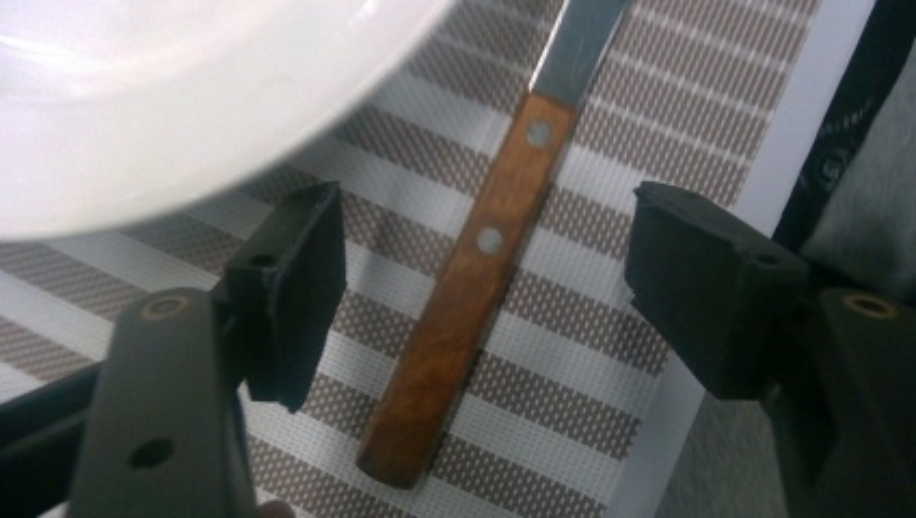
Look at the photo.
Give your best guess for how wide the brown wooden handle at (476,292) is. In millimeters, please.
Looks like 14 mm.

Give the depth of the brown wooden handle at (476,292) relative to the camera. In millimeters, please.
About 108 mm.

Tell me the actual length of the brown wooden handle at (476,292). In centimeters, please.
It's 9.7 cm long.

